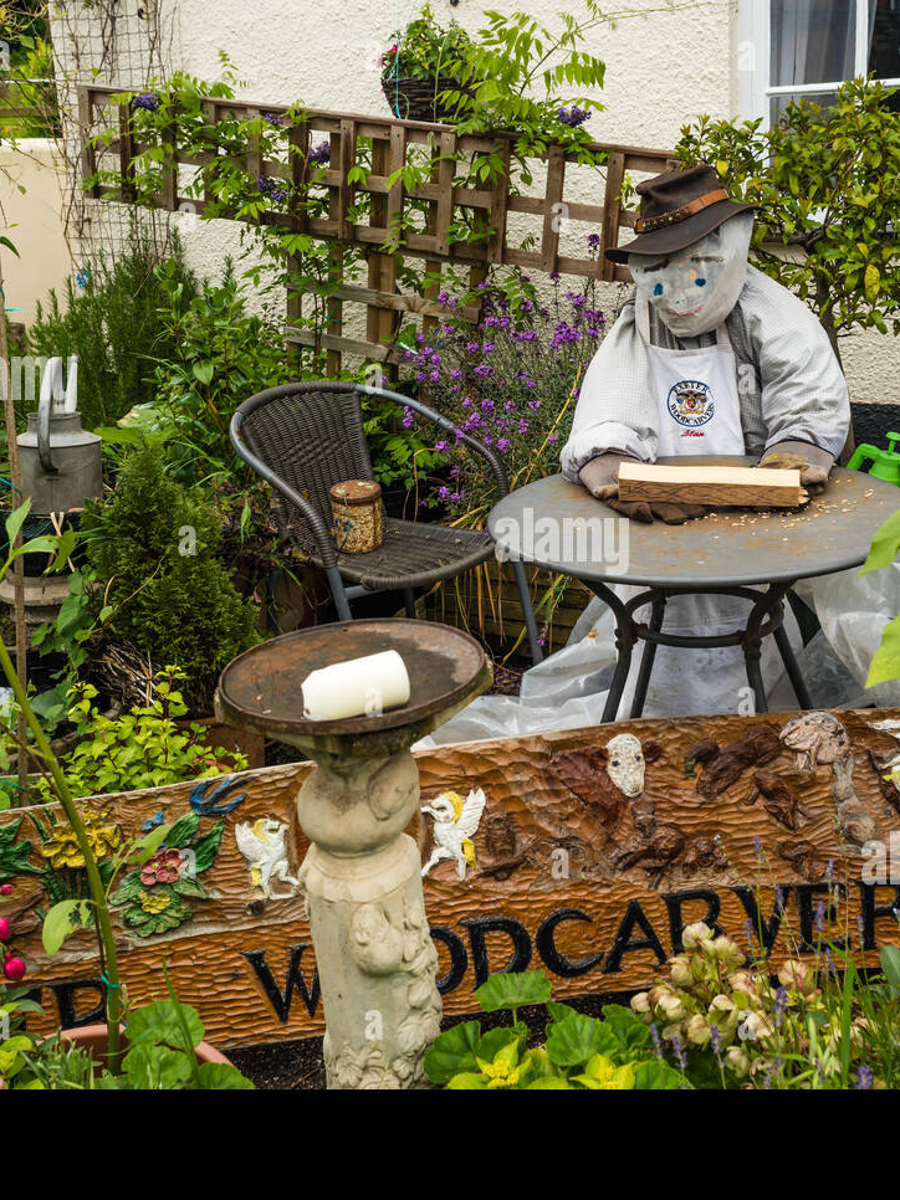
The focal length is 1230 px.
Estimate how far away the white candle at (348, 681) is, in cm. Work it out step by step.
Endpoints: (303, 703), (408, 675)
Real size ~ 14.6 cm
Apparent size = sqrt((408 - 303)**2 + (703 - 675)**2) = 109 px
Distance from the camera = focal length * real size / apparent size = 1230 * 14.6 / 109 = 164.8 cm
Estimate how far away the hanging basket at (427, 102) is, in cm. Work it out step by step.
Endpoints: (382, 90), (462, 90)
Real size ~ 36.7 cm
Apparent size = 462 - 382 = 80 px
Distance from the camera = focal length * real size / apparent size = 1230 * 36.7 / 80 = 564.3 cm
